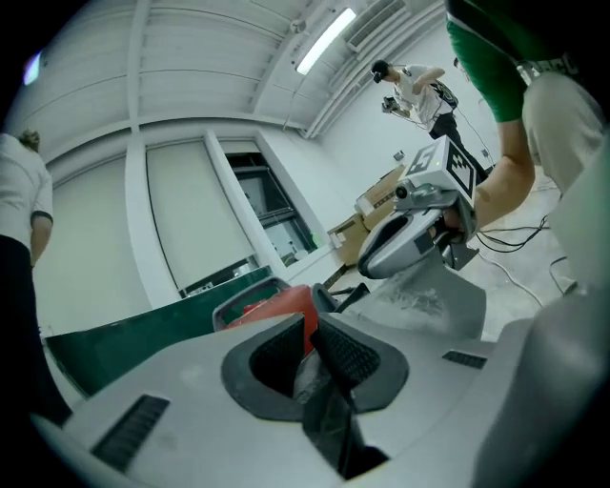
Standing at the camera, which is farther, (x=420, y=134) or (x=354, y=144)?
(x=354, y=144)

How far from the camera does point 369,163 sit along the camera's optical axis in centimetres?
232.9

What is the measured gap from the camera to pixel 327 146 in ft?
8.876

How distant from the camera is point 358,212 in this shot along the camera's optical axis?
1410 mm

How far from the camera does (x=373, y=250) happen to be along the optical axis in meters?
0.169

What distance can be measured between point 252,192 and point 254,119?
1.253 m

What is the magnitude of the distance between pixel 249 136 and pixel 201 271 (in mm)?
2149

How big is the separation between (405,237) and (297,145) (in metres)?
2.815

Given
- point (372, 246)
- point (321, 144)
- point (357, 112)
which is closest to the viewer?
point (372, 246)

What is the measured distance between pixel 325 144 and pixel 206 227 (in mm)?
2824

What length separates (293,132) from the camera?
2.438 meters

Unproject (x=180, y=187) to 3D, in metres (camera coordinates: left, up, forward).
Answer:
(1.321, 0.592, 1.158)

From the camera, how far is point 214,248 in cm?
118.8

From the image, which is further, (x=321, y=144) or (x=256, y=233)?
(x=321, y=144)

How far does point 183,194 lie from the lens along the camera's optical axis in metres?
1.156

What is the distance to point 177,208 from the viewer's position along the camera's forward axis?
1.091 meters

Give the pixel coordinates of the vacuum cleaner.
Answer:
(271, 305)

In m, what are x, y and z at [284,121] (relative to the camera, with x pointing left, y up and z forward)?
(0.412, 2.191, 2.103)
